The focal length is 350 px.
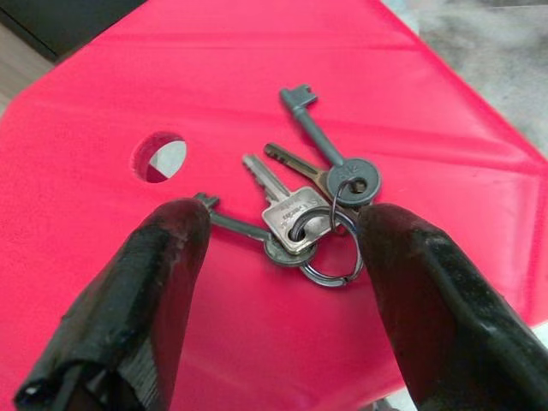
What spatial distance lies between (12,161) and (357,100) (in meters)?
0.222

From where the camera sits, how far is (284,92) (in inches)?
6.27

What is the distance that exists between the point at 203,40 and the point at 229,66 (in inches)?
1.38

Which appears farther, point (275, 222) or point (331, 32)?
point (331, 32)

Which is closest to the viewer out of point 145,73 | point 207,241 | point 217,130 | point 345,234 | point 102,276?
point 102,276

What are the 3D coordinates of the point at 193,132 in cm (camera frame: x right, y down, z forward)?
(-4.1, -3.7, 18.0)

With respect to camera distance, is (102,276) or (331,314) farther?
(331,314)

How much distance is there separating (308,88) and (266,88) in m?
0.026

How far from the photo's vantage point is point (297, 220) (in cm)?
12.7

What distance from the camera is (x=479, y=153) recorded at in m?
0.126

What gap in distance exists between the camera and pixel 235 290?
0.132 m

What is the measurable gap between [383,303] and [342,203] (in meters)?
0.044

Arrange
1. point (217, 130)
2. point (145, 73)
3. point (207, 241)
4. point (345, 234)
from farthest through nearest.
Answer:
point (145, 73), point (217, 130), point (345, 234), point (207, 241)

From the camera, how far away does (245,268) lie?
0.444 feet

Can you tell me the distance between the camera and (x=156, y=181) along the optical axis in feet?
0.598

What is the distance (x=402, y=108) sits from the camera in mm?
145

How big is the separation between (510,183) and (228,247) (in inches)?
4.20

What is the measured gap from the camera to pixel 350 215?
12.6cm

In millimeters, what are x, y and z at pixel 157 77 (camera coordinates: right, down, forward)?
(-70, -77, 212)

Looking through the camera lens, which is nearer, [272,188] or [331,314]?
[331,314]

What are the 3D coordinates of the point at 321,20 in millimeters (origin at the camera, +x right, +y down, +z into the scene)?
(27, -99, 186)

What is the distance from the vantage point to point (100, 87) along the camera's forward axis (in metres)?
0.227

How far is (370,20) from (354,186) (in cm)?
9.9
